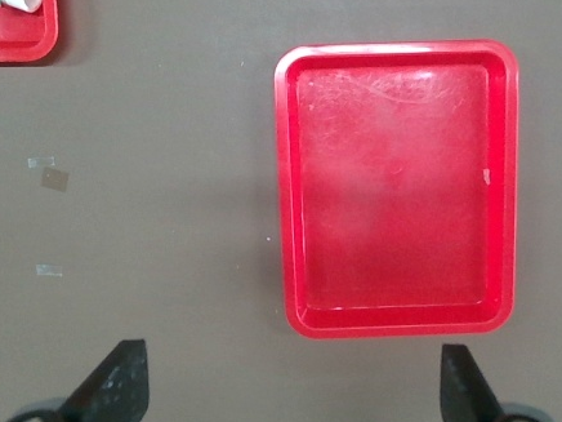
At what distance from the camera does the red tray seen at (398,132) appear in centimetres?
57.8 cm

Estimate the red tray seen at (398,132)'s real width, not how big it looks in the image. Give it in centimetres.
26.3 cm

